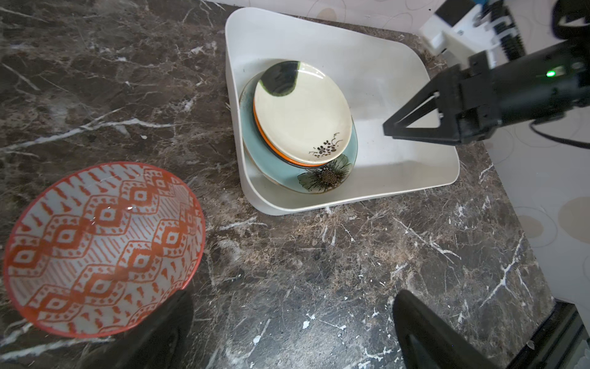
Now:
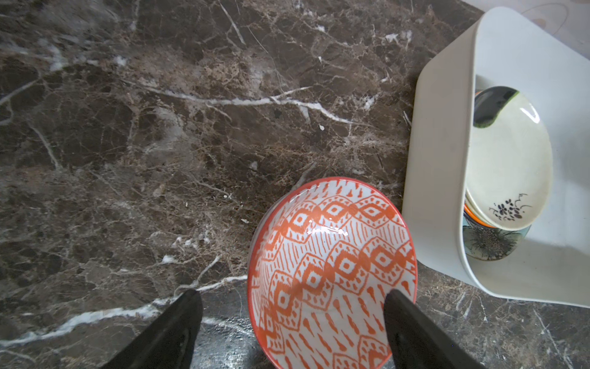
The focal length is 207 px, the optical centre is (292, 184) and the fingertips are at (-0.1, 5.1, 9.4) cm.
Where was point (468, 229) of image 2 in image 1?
[307, 175]
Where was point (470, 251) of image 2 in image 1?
[308, 190]
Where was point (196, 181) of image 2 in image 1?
[8, 222]
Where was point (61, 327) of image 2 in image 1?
out of view
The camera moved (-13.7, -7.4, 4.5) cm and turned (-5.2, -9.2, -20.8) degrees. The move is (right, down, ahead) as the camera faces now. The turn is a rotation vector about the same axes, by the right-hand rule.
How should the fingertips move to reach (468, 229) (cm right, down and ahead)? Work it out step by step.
Match in image 1: (307, 175)
Lens distortion: small
Corrected for the turn = (307, 175) rotated by (5.2, 9.2, 20.8) degrees = (346, 168)
Parallax in x = 346 - 468 = -122 px
Pixels from centre = 346 - 292 = 54 px
Depth = (focal length · move right - pixels from centre · move ahead) / parallax = (207 · (-13.7) - 54 · 4.5) / (-122) = (-2835.9 - 243) / (-122) = -3078.9 / (-122) = 25.2 cm
Right of the camera ≈ 21.5 cm
Down from the camera ≈ 5.1 cm
From the fingertips = (right, down, depth) - fingertips = (21.5, 5.1, 25.2) - (-0.1, 5.1, 9.4) = (21.6, 0.0, 15.8) cm
Between the fingers? no
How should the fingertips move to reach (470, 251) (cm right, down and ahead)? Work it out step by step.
Match in image 1: (308, 190)
Lens distortion: small
Corrected for the turn = (308, 190) rotated by (5.2, 9.2, 20.8) degrees = (342, 183)
Parallax in x = 342 - 470 = -128 px
Pixels from centre = 342 - 292 = 50 px
Depth = (focal length · move right - pixels from centre · move ahead) / parallax = (207 · (-13.7) - 50 · 4.5) / (-128) = (-2835.9 - 225) / (-128) = -3060.9 / (-128) = 23.9 cm
Right of the camera ≈ 20.7 cm
Down from the camera ≈ 7.2 cm
From the fingertips = (right, down, depth) - fingertips = (20.7, 7.2, 23.9) - (-0.1, 5.1, 9.4) = (20.8, 2.1, 14.5) cm
Between the fingers? no
